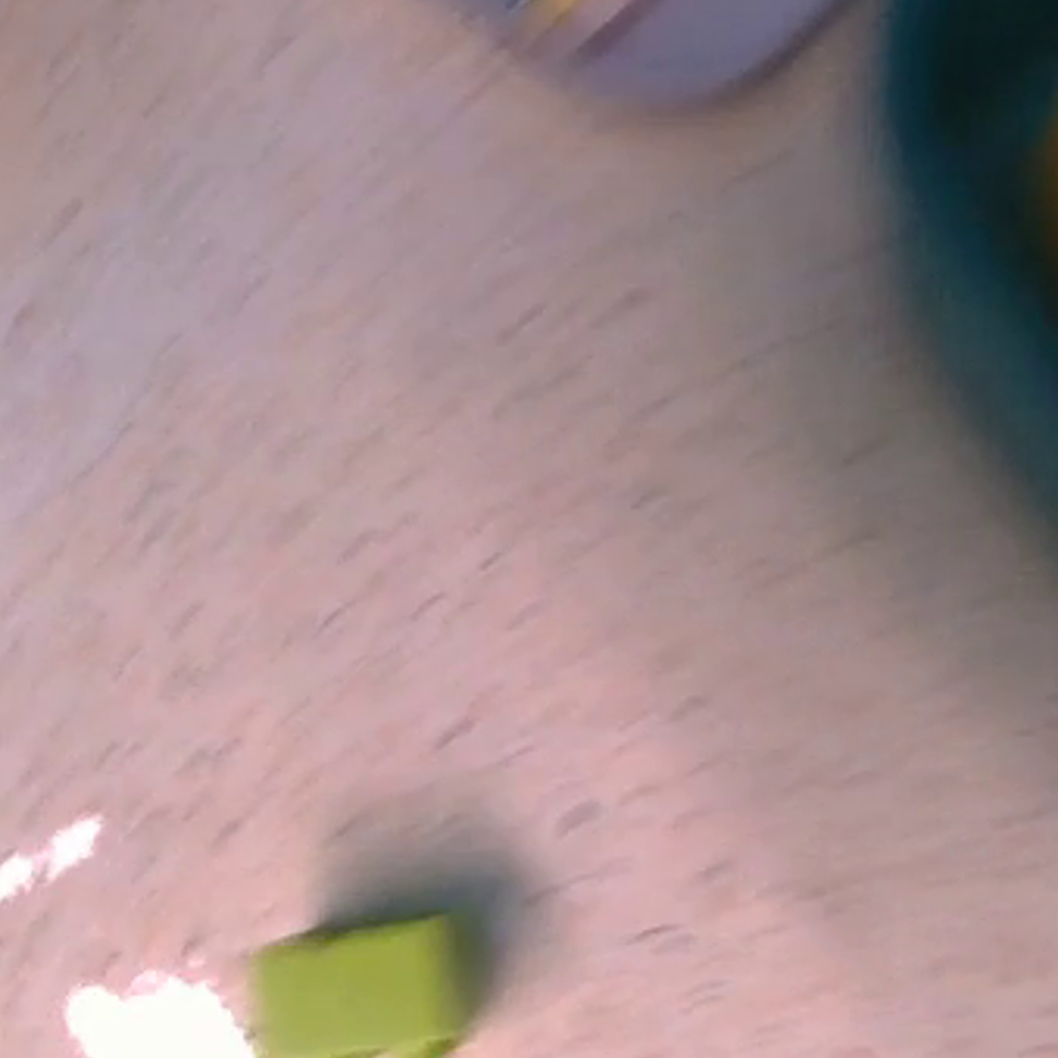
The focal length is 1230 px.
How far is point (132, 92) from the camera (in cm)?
25.1
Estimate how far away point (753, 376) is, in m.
0.23
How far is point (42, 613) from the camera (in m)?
0.24
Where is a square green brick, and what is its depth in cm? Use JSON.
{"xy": [351, 997], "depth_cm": 19.6}
